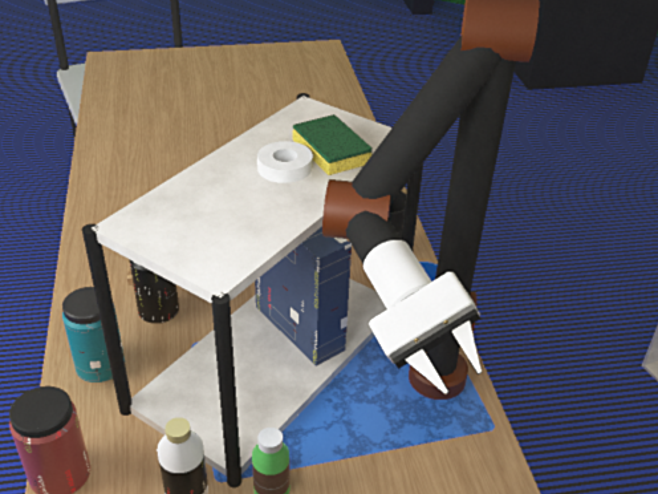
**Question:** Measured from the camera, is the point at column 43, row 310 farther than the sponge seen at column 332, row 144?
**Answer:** Yes.

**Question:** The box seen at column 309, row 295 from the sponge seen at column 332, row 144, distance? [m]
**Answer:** The Euclidean distance from the box seen at column 309, row 295 to the sponge seen at column 332, row 144 measures 0.218 m.

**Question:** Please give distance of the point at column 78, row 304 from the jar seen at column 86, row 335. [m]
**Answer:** The real-world distance between the point at column 78, row 304 and the jar seen at column 86, row 335 is approximately 0.044 m.

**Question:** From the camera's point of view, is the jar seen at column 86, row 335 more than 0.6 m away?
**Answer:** Yes.

